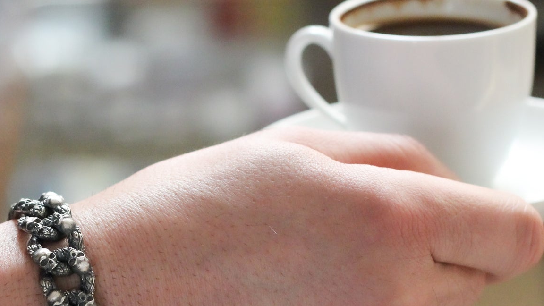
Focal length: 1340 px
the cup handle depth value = 443 millimeters
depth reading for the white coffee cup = 386 millimeters
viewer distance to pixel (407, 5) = 426 millimeters
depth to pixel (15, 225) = 377 millimeters
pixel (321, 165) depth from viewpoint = 361 millimeters
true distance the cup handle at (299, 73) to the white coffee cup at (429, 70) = 67 millimeters
